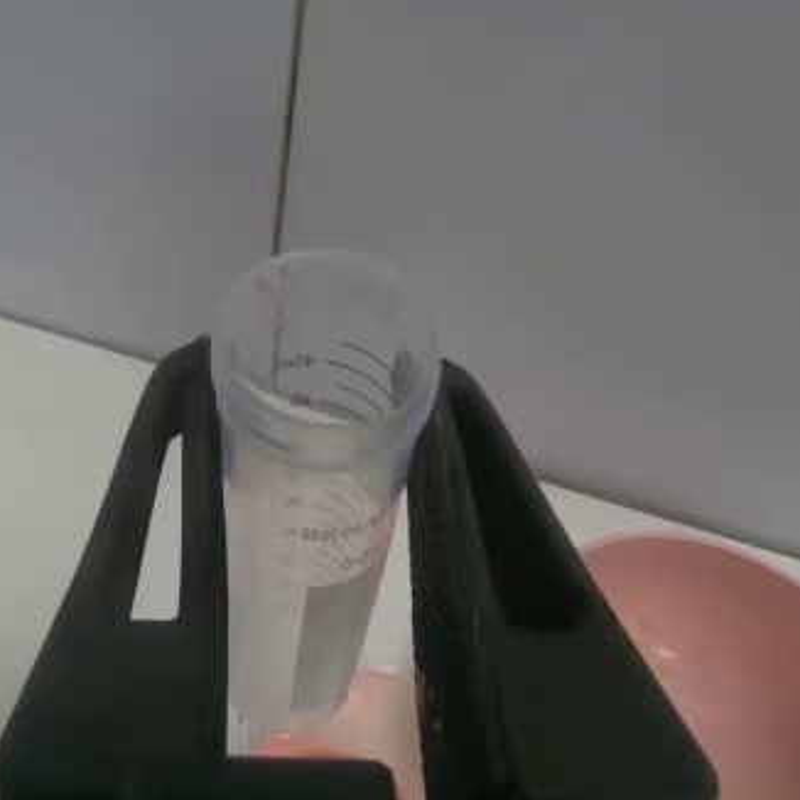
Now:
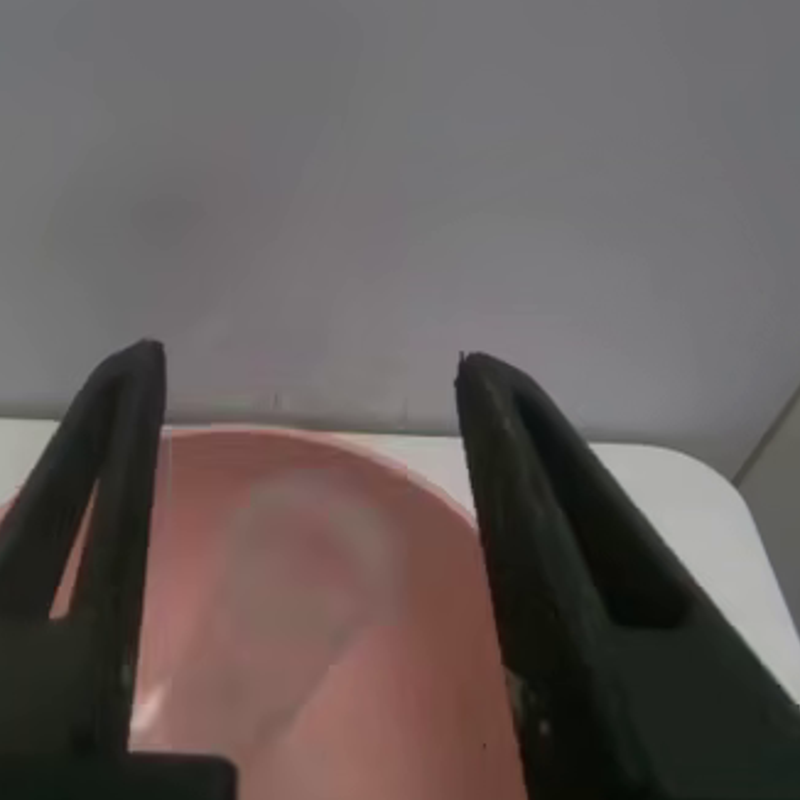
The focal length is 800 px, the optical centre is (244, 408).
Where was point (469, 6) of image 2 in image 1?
out of view
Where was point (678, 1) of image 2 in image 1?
out of view
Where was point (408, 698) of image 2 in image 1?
[767, 739]
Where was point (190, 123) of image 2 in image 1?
[729, 338]
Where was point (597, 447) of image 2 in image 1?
out of view
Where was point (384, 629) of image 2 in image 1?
[756, 690]
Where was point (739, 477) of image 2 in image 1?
out of view
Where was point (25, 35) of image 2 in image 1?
[654, 267]
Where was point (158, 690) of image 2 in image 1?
hidden
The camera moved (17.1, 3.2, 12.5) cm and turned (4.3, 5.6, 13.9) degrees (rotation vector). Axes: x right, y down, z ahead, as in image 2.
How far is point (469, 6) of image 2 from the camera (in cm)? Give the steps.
In image 1: out of view, so can't triangulate
Depth by eye ≈ 19.0 cm
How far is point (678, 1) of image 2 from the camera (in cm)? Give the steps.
In image 1: out of view, so can't triangulate
Depth by eye ≈ 18.5 cm
